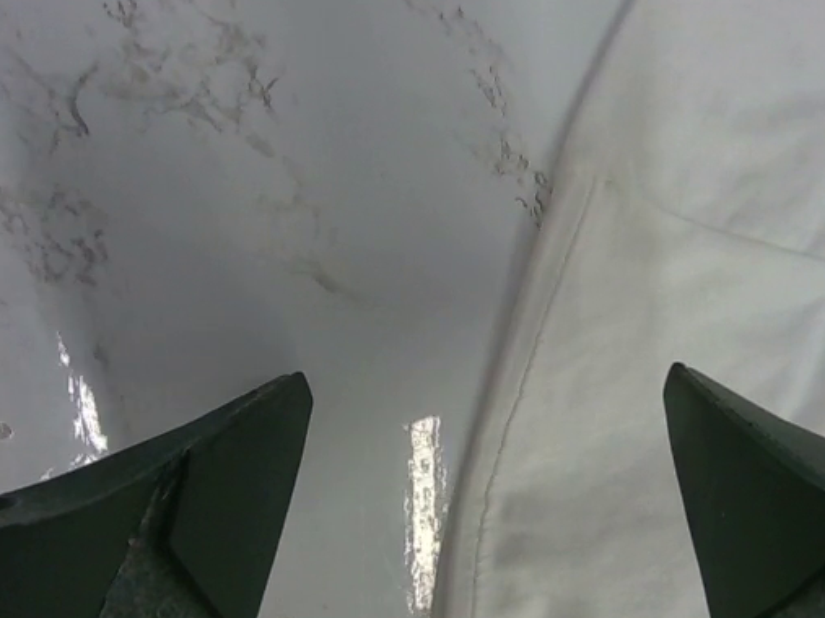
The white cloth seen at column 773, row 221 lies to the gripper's right.
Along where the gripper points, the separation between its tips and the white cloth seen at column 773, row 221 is 68mm.
